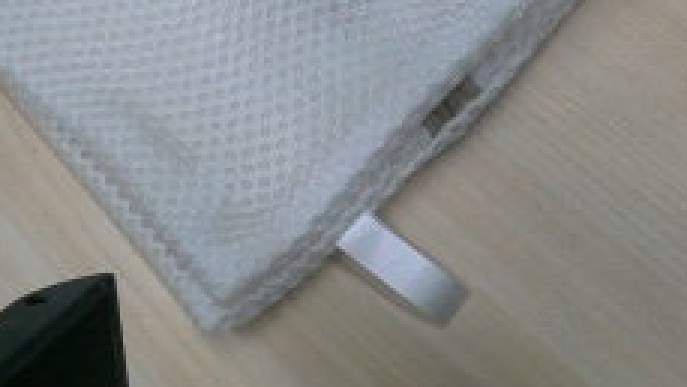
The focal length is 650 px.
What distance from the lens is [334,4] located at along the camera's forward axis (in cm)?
16.6

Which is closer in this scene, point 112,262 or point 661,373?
point 661,373

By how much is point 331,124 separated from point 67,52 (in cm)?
7.4

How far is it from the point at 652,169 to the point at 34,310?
5.03 inches

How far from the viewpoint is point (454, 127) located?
15.5cm

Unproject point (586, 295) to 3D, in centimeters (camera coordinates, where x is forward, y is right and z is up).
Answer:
(14.2, 5.4, -2.3)

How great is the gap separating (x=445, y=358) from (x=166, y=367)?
0.067 meters

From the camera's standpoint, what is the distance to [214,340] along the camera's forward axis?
0.155 m

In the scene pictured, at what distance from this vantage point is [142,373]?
15.6 centimetres

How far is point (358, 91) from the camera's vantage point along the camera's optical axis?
158mm

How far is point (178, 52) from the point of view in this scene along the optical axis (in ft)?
0.573

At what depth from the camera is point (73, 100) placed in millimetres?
174

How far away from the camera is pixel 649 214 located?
143 mm

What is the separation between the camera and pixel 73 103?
174 millimetres

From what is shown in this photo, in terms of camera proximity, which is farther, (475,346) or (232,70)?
(232,70)

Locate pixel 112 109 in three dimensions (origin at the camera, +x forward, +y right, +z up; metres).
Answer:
(0.171, -0.058, 0.021)

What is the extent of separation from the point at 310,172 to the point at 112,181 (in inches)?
2.04

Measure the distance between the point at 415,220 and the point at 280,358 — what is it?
45 mm

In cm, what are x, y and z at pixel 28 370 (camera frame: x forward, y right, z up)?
(6.8, -3.3, -1.9)
